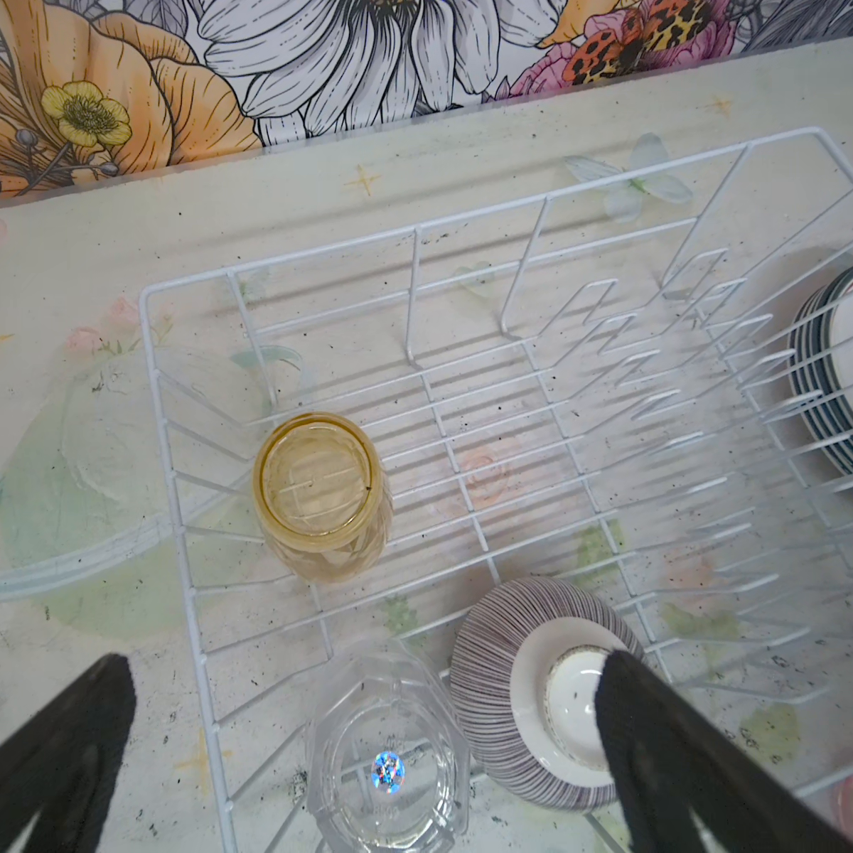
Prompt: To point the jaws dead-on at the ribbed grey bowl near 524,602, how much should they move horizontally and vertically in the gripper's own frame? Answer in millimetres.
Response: Right: 89 mm, then down: 119 mm.

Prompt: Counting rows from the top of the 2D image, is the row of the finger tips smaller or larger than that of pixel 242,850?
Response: Smaller.

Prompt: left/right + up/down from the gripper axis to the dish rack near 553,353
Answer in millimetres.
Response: Right: 152 mm, then down: 45 mm.

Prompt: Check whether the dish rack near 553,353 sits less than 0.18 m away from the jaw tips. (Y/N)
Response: N.

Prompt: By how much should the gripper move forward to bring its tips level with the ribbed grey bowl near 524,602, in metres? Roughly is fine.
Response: 0.13 m.

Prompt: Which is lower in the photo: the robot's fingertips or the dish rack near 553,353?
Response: The robot's fingertips.

